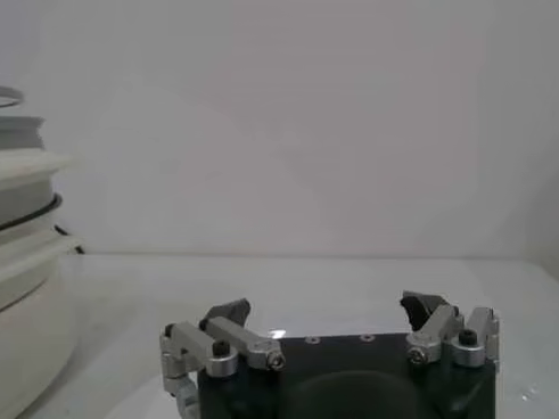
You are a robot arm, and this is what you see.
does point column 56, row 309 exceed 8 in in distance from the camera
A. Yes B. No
A
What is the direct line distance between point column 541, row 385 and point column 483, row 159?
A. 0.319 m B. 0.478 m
A
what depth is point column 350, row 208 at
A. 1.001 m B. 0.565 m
B
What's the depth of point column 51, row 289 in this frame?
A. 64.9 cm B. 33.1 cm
B
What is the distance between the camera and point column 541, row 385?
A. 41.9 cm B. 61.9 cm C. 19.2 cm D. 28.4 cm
D
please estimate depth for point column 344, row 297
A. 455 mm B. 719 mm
A
